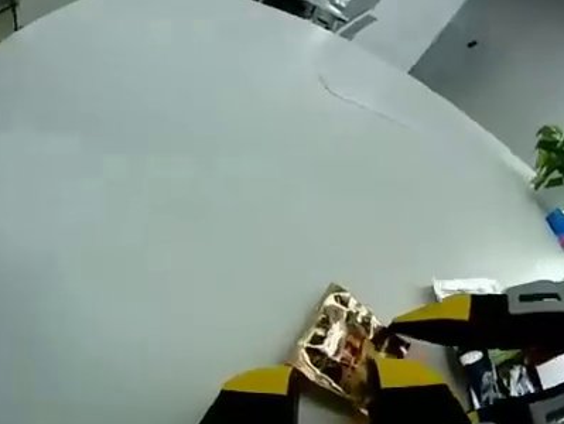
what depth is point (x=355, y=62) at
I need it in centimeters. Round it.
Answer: Somewhere near 62 centimetres.
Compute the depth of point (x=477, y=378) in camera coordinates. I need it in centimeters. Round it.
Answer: Its depth is about 15 centimetres.
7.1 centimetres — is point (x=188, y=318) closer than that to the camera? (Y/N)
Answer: N.
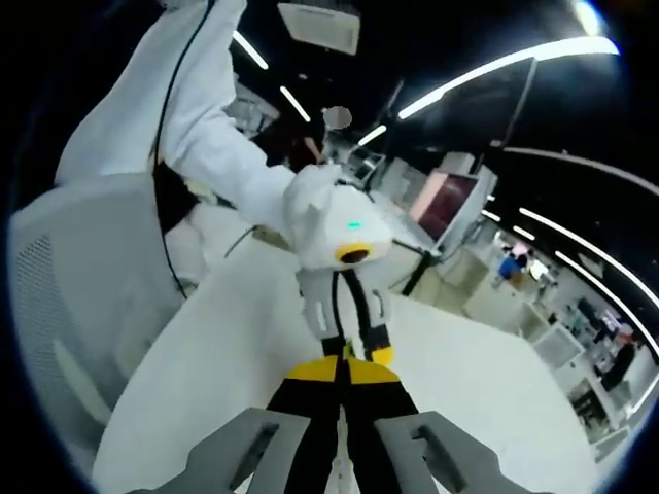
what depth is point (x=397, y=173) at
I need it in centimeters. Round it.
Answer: Somewhere near 390 centimetres.
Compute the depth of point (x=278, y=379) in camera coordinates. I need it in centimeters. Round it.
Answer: Its depth is about 22 centimetres.
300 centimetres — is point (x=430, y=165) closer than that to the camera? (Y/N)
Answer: N.
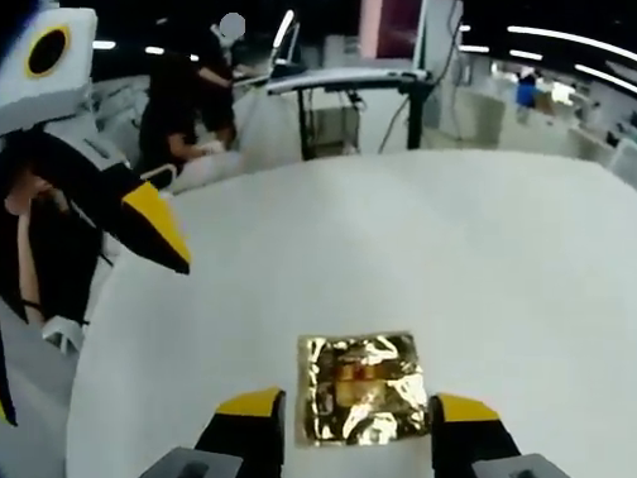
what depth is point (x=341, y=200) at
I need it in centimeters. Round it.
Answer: Somewhere near 28 centimetres.
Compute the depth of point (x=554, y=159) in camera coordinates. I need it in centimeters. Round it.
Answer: Its depth is about 42 centimetres.
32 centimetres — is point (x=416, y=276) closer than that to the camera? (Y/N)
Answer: Y.
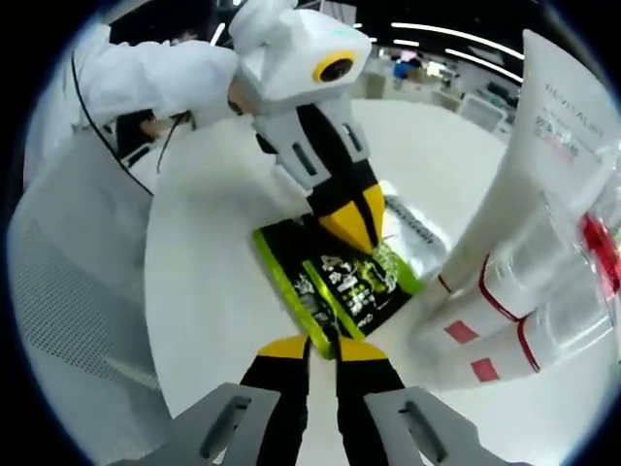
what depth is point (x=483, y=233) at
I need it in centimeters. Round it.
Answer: Somewhere near 8 centimetres.
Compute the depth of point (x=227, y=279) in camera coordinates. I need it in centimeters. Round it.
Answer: Its depth is about 15 centimetres.
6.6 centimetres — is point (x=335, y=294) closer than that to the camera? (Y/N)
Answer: N.
